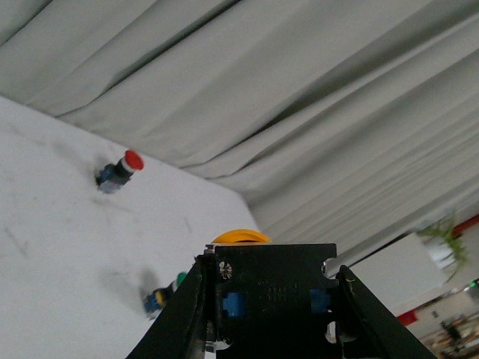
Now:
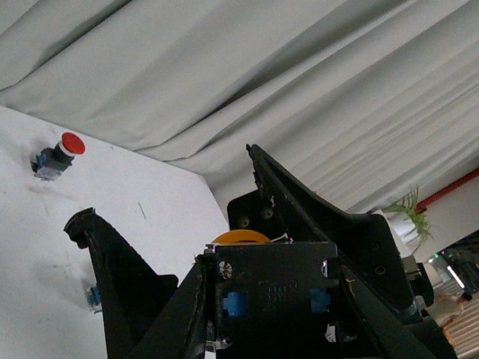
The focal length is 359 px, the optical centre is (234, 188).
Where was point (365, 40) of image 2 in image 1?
[407, 66]
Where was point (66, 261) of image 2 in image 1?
[125, 269]
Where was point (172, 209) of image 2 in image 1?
[214, 225]
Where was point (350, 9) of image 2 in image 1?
[394, 37]
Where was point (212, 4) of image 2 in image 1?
[266, 33]
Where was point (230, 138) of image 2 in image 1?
[269, 158]
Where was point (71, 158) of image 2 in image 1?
[130, 173]
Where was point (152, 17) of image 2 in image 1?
[213, 46]
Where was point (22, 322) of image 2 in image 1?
[91, 324]
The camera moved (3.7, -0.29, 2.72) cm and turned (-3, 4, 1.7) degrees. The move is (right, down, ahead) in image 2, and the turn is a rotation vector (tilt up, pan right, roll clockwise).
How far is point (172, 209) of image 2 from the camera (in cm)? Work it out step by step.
Match in image 1: (214, 225)
Lens distortion: small
Corrected for the turn = (214, 225) rotated by (3, -4, -1.7) degrees = (190, 207)
Parallax in x = 190 - 172 = 18 px
Pixels from centre = 190 - 234 = -44 px
Depth = (focal length * move right - pixels from centre * move ahead) / parallax = (359 * 3.7 - (-44) * 2.72) / 18 = (1328.3 - (-119.68)) / 18 = 1447.98 / 18 = 80.4 cm
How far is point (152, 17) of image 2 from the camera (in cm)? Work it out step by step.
Match in image 1: (213, 46)
Lens distortion: small
Corrected for the turn = (213, 46) rotated by (3, -4, -1.7) degrees = (182, 24)
Parallax in x = 182 - 152 = 30 px
Pixels from centre = 182 - 234 = -52 px
Depth = (focal length * move right - pixels from centre * move ahead) / parallax = (359 * 3.7 - (-52) * 2.72) / 30 = (1328.3 - (-141.44)) / 30 = 1469.74 / 30 = 49.0 cm
